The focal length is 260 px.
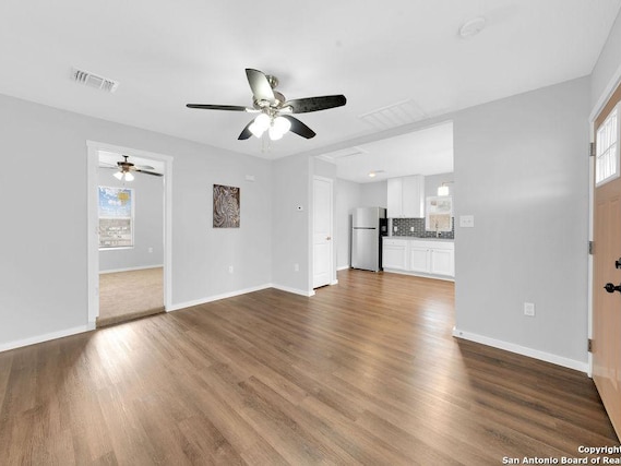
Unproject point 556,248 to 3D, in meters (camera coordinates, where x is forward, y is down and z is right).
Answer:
(2.38, 0.14, 2.18)

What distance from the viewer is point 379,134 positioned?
11.7 feet

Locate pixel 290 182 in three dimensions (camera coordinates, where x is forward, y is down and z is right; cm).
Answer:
(477, -93, -38)

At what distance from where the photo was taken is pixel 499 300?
2661 millimetres

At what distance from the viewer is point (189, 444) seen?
1413mm

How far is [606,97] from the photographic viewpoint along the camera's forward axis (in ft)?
5.97

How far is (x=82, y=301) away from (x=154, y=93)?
2.48 metres

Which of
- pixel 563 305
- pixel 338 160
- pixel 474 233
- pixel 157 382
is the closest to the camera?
pixel 157 382

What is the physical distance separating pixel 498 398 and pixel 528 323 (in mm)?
1028

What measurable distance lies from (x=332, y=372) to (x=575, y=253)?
2.32 metres

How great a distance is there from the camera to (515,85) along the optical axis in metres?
2.41

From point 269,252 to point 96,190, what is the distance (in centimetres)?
286

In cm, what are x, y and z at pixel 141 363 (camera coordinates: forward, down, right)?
(223, 117, -151)

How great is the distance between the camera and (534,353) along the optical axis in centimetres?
248

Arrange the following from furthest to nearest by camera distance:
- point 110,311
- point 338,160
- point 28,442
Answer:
point 338,160
point 110,311
point 28,442

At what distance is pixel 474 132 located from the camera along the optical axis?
2795 mm

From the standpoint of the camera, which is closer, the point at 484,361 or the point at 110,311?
the point at 484,361

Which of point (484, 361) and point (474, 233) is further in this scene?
point (474, 233)

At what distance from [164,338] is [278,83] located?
9.36 ft

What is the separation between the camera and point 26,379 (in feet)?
6.49

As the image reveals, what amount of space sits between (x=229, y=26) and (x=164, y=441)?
2.55 meters

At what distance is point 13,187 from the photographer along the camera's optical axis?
2493mm

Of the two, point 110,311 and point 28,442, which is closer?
point 28,442
